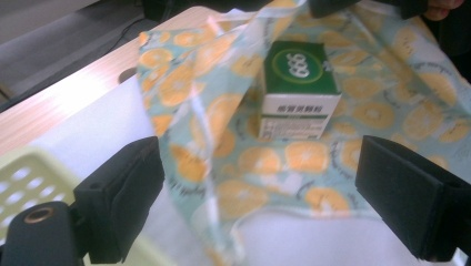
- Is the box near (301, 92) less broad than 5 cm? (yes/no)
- No
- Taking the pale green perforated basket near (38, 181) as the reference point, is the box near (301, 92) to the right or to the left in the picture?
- Right
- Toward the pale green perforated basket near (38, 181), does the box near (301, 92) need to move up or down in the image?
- Down
